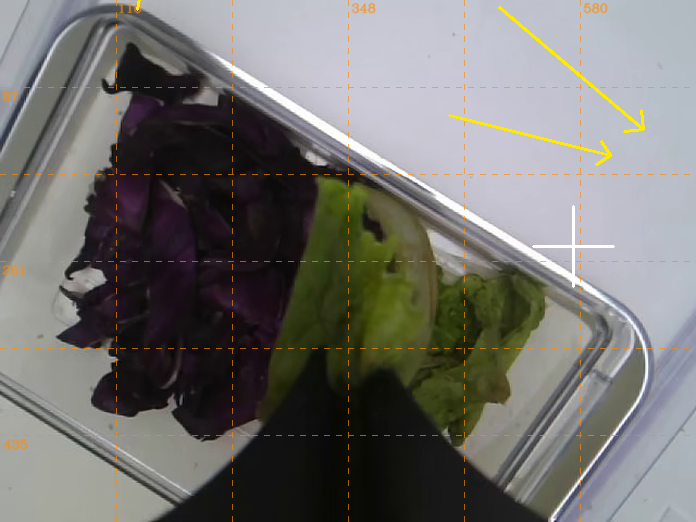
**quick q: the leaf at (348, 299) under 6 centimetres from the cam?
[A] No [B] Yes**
[A] No

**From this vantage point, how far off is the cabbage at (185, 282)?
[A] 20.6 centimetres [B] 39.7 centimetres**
[A] 20.6 centimetres

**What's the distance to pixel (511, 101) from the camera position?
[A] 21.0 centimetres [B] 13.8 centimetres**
[A] 21.0 centimetres

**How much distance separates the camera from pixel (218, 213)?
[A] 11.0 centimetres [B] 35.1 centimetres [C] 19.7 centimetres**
[C] 19.7 centimetres

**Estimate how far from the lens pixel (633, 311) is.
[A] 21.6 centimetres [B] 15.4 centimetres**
[A] 21.6 centimetres

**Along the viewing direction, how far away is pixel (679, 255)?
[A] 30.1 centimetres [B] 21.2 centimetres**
[B] 21.2 centimetres

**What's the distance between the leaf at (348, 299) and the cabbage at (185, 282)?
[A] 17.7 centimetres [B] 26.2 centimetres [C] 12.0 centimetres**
[C] 12.0 centimetres

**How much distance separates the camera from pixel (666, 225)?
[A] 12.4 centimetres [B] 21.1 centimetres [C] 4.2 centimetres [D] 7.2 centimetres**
[B] 21.1 centimetres

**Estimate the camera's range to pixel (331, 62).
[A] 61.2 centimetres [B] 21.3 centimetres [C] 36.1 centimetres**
[B] 21.3 centimetres

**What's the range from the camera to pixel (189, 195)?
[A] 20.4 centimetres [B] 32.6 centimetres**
[A] 20.4 centimetres

